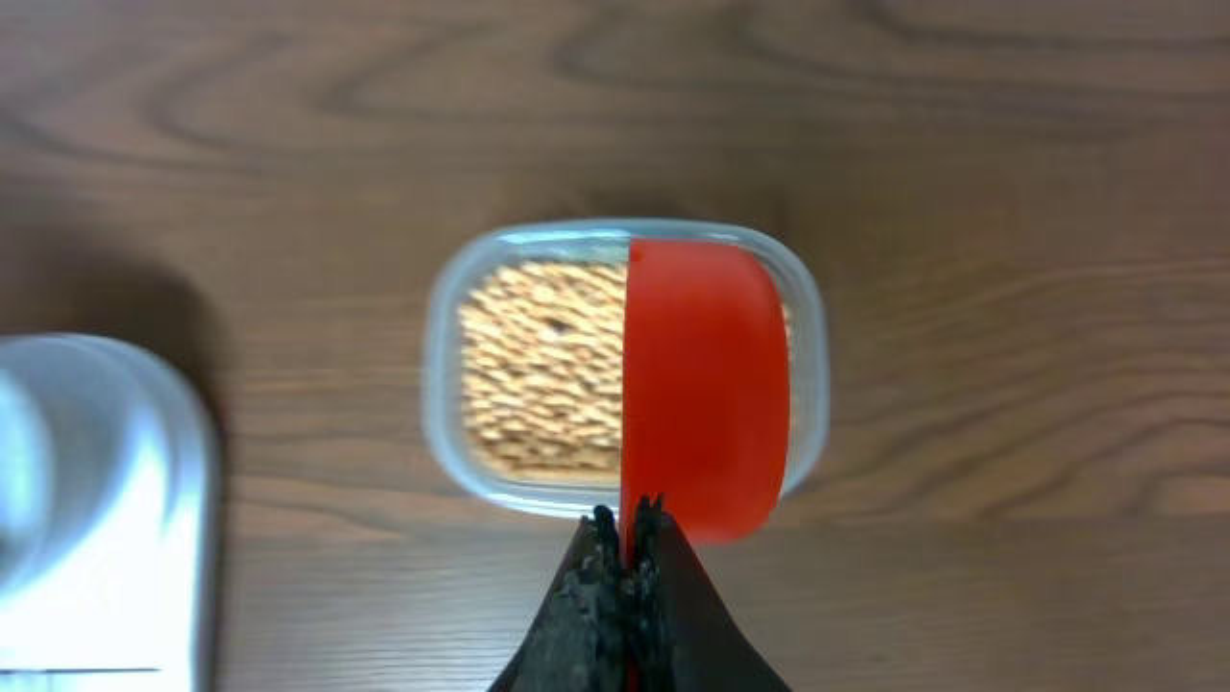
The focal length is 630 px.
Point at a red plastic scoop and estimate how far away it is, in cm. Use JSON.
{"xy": [706, 368], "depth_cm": 10.6}
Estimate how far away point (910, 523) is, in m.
0.306
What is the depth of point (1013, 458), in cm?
30.8
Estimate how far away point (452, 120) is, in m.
0.349
